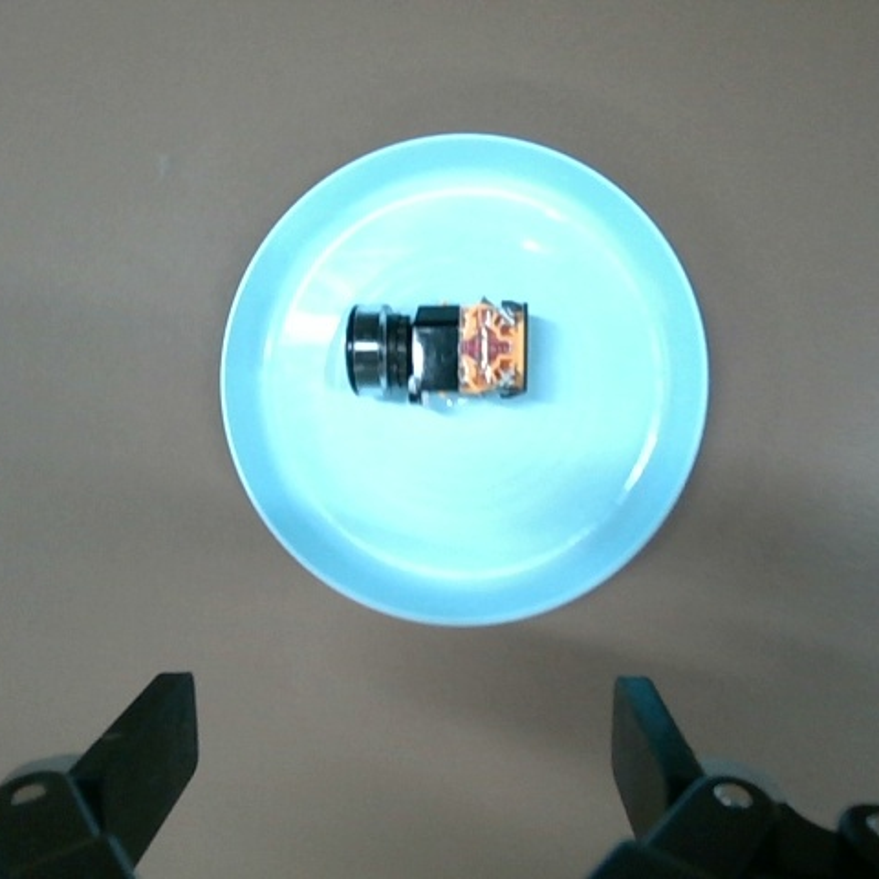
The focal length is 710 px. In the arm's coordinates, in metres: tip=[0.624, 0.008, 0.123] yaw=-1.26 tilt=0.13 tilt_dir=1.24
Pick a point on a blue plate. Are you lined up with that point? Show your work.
Blue plate: at (314, 495)
Where the gripper would land: (453, 603)
Offset right in the image: about -0.057 m
Offset up in the image: about 0.042 m
Image right, in the arm's axes = (cos(yaw), sin(yaw)) = (cos(-1.26), sin(-1.26)) = (0.306, -0.952)
Image up, in the arm's axes = (-sin(yaw), cos(yaw)) = (0.952, 0.306)
Move = offset right * image right + offset up * image up = -0.057 * (0.306, -0.952) + 0.042 * (0.952, 0.306) = (0.023, 0.067) m
New position = tip + move = (0.624, 0.008) + (0.023, 0.067) = (0.647, 0.075) m
Distance to move = sqrt(0.023^2 + 0.067^2) = 0.071 m
Lined up (within 0.02 m)? 0.071 >= 0.02, so no
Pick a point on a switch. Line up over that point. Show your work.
Switch: at (440, 348)
Where the gripper would land: (453, 603)
Offset right in the image: about -0.001 m
Offset up in the image: about 0.097 m
Image right, in the arm's axes = (cos(yaw), sin(yaw)) = (cos(-1.26), sin(-1.26)) = (0.306, -0.952)
Image up, in the arm's axes = (-sin(yaw), cos(yaw)) = (0.952, 0.306)
Move = offset right * image right + offset up * image up = -0.001 * (0.306, -0.952) + 0.097 * (0.952, 0.306) = (0.092, 0.031) m
New position = tip + move = (0.624, 0.008) + (0.092, 0.031) = (0.716, 0.039) m
Distance to move = sqrt(0.092^2 + 0.031^2) = 0.097 m
Lined up before moving (within 0.02 m)? 0.097 >= 0.02, so no
